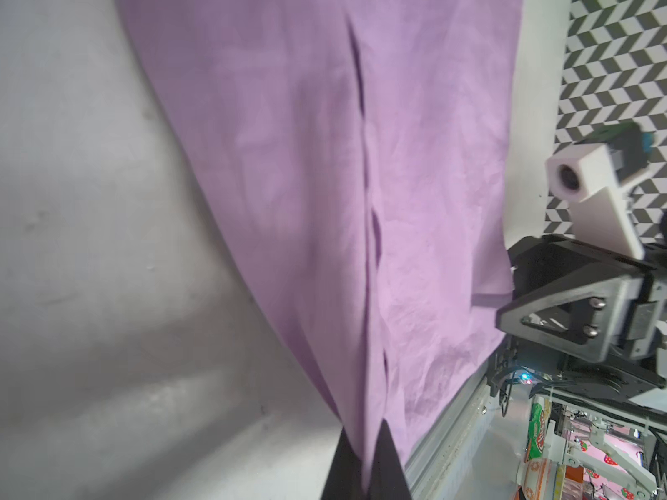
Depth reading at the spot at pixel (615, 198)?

roughly 6.9 in

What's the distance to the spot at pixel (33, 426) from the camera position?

roughly 2.4 in

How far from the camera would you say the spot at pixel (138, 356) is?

roughly 3.0 in

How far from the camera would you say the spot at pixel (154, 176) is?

roughly 2.8 in

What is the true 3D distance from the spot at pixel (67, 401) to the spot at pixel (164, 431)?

roughly 1.1 in

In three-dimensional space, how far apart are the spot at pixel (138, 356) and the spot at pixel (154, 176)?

roughly 1.7 in

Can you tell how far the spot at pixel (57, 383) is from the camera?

roughly 2.5 in

